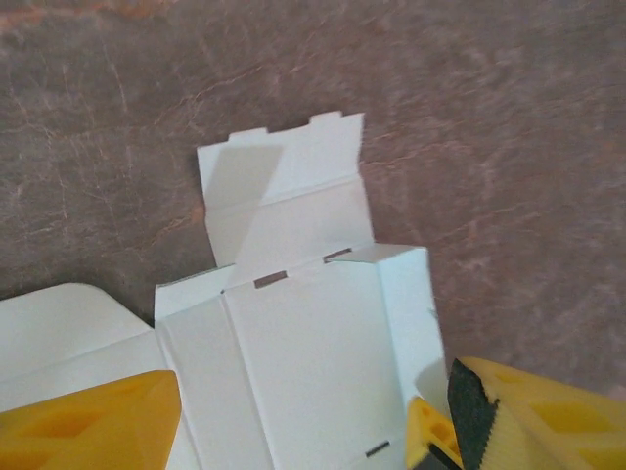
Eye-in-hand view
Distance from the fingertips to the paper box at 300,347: 6 inches.
